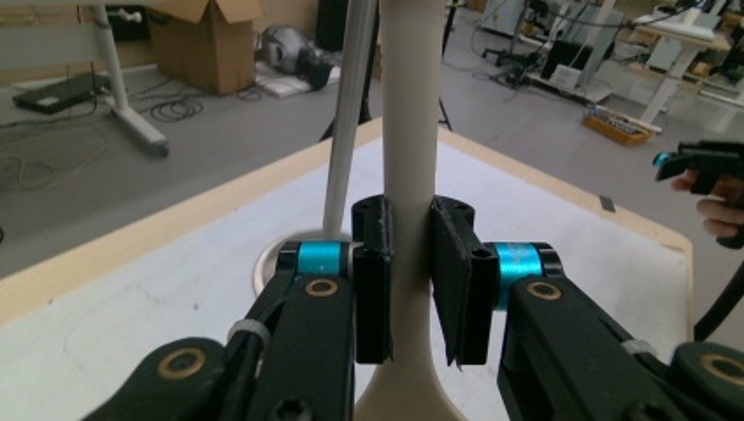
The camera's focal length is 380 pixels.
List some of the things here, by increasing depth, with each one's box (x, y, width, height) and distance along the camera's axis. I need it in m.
- metal pole with base: [323, 0, 54, 239]; 0.274 m
- white desk: [0, 121, 691, 298]; 0.325 m
- white desk: [0, 0, 168, 156]; 1.404 m
- cardboard box: [147, 0, 116, 95]; 1.984 m
- orange tray: [583, 114, 70, 32]; 2.723 m
- cardboard box: [688, 61, 24, 16]; 3.935 m

